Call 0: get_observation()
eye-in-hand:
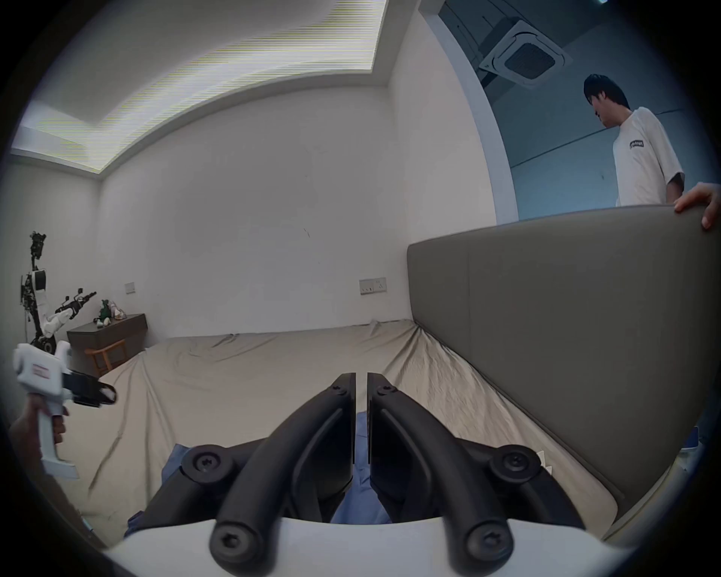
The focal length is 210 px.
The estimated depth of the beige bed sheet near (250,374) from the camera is 0.8 m.
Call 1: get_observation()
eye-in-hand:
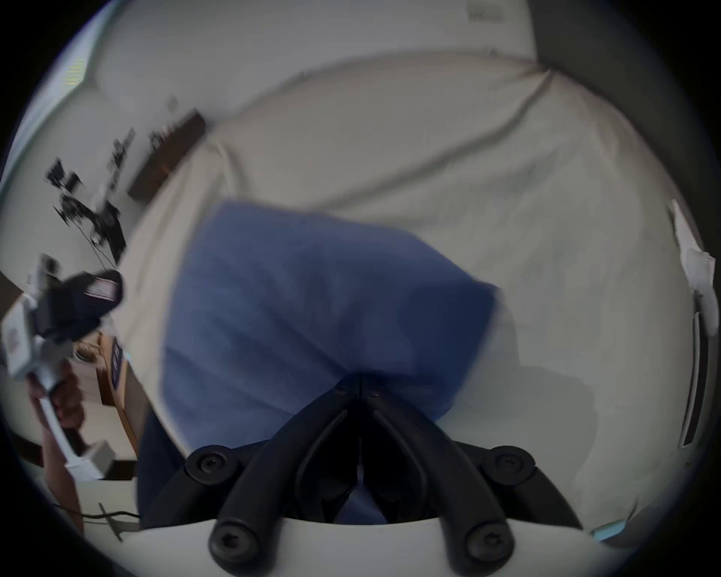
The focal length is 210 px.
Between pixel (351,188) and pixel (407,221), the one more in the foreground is pixel (407,221).
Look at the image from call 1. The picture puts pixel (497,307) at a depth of 0.1 m.
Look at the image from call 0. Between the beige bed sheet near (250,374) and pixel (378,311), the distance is 0.9 m.
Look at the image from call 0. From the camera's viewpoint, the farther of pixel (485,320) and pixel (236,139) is pixel (236,139).
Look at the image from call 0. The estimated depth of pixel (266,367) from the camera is 0.9 m.
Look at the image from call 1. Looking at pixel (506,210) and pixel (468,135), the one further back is pixel (468,135).
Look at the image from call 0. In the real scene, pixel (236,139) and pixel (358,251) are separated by 1.3 m, point to point.
